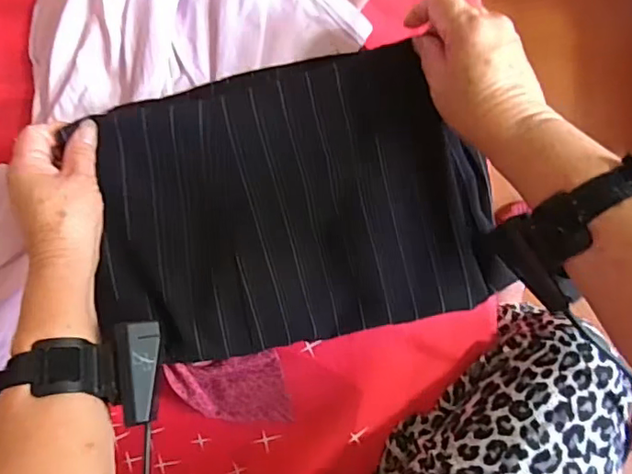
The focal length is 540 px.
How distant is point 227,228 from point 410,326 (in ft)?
0.600

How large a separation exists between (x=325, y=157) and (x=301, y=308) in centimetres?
12.5

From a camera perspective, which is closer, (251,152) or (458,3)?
(458,3)

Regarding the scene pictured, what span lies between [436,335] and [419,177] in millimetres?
141

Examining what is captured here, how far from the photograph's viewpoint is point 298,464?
19.34 inches

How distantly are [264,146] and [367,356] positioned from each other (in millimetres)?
206

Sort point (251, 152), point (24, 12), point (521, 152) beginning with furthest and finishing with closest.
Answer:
point (24, 12), point (251, 152), point (521, 152)

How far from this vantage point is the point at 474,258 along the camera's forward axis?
451 mm

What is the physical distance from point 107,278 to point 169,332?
66mm

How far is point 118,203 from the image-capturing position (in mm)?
428

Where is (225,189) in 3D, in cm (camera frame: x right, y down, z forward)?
(-7.1, -3.7, 42.0)

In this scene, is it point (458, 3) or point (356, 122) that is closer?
point (458, 3)

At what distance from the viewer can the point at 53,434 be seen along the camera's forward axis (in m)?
0.316

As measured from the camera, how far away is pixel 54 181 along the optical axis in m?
0.383

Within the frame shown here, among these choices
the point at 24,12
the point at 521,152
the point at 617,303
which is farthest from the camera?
the point at 24,12

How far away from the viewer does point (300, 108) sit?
0.423 meters

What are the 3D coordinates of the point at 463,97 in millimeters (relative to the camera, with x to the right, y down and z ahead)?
(98, -93, 367)

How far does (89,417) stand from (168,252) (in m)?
0.140

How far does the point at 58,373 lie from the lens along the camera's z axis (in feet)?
1.095

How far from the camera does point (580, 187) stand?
0.319m

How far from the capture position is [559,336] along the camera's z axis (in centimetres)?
44.7

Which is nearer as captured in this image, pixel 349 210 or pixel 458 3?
pixel 458 3

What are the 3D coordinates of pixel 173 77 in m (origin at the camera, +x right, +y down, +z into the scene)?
(-0.124, -0.138, 0.459)
